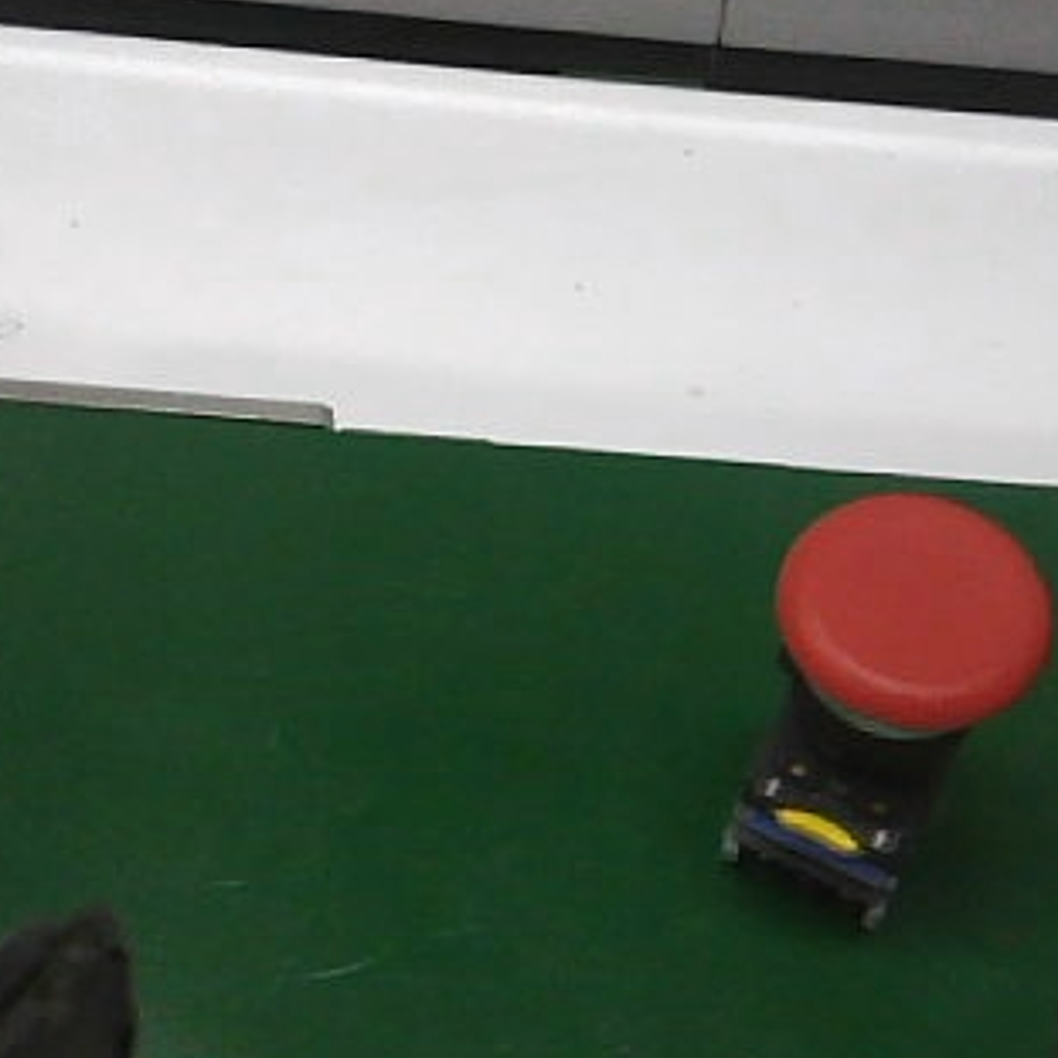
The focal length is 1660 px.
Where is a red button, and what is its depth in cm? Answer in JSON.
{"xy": [916, 614], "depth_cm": 23.3}
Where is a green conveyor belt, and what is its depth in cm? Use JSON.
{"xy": [386, 719], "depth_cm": 30.2}
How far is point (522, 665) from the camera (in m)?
0.31
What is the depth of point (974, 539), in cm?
23.9
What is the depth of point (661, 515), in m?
0.33
